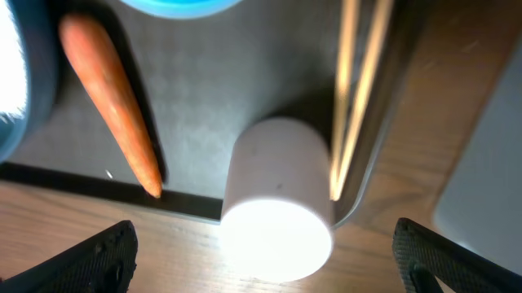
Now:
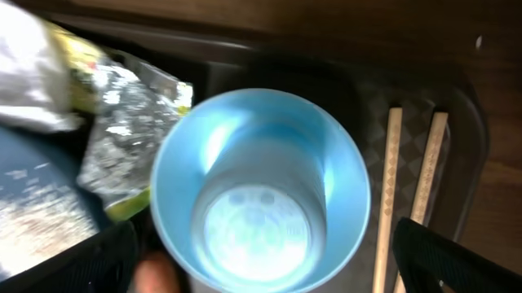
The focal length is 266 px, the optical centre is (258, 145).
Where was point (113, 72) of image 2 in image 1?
out of view
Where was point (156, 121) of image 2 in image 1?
out of view
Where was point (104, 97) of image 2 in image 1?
out of view
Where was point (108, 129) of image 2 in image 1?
out of view
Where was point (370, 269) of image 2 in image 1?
[339, 35]
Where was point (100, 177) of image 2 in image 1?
out of view
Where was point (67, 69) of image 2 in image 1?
out of view
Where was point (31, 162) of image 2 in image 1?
out of view
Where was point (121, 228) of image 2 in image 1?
on the gripper
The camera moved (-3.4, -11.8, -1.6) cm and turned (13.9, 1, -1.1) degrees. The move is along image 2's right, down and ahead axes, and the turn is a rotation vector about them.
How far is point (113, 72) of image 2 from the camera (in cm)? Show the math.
Same point in image 1: out of view, so can't triangulate
Depth by eye ≈ 16.4 cm
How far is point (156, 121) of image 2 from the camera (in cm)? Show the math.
Same point in image 1: out of view, so can't triangulate
Depth by eye ≈ 17.4 cm
